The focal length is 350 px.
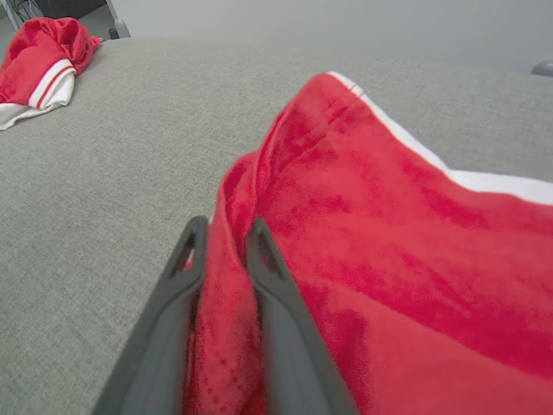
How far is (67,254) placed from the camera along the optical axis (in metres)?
0.19

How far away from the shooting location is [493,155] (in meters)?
0.22

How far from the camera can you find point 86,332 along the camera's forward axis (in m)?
0.16

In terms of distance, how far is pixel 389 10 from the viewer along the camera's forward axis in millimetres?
557

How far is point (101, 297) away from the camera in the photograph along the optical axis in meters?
0.17

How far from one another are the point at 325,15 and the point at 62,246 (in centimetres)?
59.1

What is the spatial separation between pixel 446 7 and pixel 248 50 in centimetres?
31.8

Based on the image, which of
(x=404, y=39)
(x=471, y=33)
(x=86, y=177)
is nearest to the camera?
(x=86, y=177)

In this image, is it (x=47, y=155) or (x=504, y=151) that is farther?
(x=47, y=155)

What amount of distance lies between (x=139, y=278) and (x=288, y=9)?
62.4 centimetres

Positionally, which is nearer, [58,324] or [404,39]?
[58,324]

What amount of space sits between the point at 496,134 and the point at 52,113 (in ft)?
1.23

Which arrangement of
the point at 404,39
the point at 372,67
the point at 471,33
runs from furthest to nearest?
the point at 404,39
the point at 471,33
the point at 372,67

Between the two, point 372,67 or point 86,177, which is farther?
point 372,67

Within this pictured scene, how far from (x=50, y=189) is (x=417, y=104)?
0.27 metres

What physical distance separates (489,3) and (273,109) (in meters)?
0.40

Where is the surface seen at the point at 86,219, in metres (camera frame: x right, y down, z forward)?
(-0.122, 0.007, 0.209)

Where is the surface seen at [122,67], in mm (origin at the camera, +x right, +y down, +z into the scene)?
(-178, -163, 383)

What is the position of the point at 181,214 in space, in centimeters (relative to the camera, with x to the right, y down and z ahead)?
(-5.6, 0.4, 20.2)

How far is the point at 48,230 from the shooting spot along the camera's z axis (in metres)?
0.21

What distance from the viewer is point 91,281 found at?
0.581 feet

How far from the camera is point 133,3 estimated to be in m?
0.85

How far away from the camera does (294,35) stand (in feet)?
2.20
